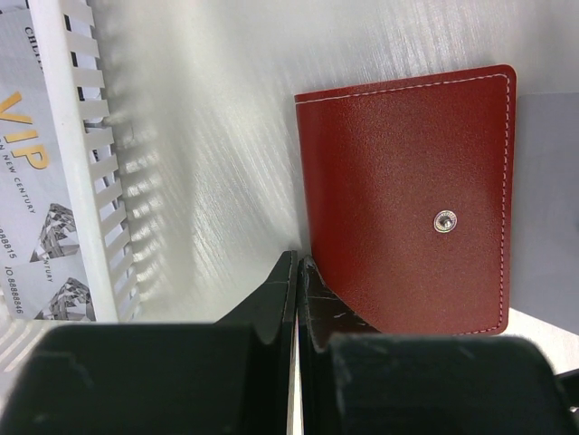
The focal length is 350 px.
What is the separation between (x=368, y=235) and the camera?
0.130 meters

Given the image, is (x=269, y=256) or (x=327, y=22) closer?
(x=327, y=22)

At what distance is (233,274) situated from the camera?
152 millimetres

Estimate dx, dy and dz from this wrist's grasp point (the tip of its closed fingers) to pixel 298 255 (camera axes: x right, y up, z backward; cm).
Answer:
(0.1, 0.4, 0.2)

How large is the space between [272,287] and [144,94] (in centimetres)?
8.5

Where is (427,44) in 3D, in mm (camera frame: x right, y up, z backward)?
(47, 61, -123)

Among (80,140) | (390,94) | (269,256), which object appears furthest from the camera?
(269,256)

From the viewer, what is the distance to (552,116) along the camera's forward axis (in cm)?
11.6

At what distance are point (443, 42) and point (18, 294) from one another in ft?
0.650

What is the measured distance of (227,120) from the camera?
0.131 meters

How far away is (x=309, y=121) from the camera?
12.0 cm

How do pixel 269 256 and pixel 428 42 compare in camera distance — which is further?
pixel 269 256

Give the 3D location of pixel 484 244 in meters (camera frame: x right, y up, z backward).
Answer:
(0.070, -0.010, -0.130)

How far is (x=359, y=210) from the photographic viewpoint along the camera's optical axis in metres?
0.127

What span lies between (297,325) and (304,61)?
91 mm

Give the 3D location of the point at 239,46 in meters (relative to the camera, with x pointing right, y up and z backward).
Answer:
(-0.019, 0.060, -0.123)

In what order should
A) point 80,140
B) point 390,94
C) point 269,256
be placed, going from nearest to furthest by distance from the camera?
point 80,140
point 390,94
point 269,256

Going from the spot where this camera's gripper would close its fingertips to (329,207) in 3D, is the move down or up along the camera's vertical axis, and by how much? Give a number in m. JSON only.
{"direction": "up", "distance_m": 0.023}

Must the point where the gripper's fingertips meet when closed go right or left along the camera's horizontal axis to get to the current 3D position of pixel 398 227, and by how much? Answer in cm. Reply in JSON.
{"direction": "right", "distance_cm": 3.7}

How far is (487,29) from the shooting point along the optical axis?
0.121m

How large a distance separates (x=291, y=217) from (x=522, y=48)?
10.3 centimetres

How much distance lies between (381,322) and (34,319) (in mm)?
151

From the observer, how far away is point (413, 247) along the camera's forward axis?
13.1 centimetres

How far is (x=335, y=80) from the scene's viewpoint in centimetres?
12.7

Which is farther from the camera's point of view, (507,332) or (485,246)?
(507,332)

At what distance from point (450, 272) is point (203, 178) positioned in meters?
0.102

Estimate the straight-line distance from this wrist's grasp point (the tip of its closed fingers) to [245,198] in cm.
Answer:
3.5
